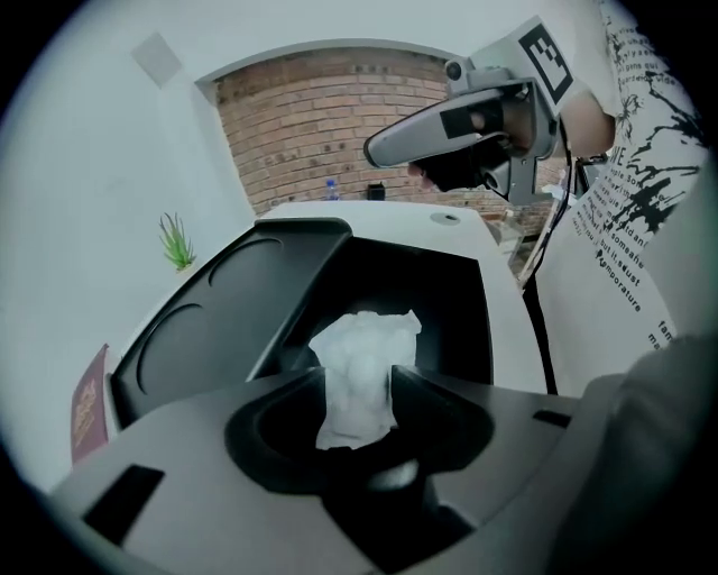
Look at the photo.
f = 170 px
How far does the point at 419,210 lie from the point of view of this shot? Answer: 442mm
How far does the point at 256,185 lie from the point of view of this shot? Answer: 943mm
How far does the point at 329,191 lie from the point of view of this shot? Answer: 986mm
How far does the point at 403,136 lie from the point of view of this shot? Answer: 104mm
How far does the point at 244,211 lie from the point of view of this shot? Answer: 957mm
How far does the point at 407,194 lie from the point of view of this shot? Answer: 1174mm
